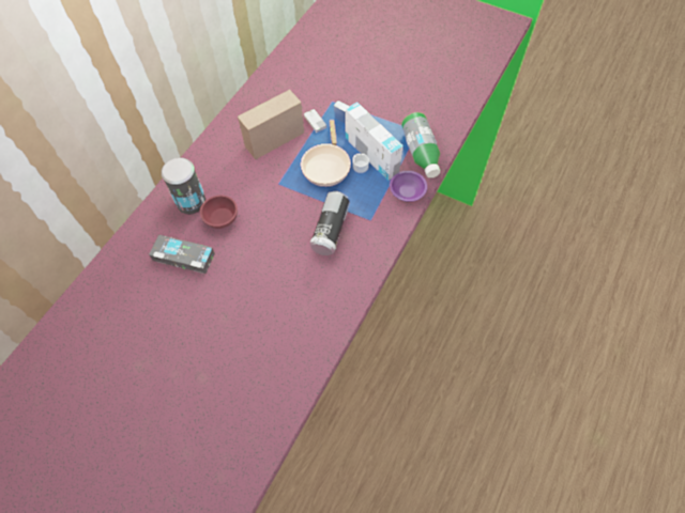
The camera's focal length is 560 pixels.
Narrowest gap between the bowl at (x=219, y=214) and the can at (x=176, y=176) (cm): 0.9 cm
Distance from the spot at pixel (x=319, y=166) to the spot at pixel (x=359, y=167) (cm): 9.3 cm
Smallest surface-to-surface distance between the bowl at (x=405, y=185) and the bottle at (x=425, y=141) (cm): 0.8 cm
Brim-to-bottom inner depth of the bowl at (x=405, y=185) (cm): 1.9 cm
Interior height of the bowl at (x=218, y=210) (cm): 2.8 cm
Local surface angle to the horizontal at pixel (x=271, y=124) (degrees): 89°
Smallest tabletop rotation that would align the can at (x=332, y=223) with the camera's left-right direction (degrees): 75°
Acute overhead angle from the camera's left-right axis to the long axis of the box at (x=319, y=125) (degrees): 58°
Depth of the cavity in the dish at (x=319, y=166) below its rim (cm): 2.2 cm
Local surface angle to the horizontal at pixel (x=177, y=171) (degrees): 0°
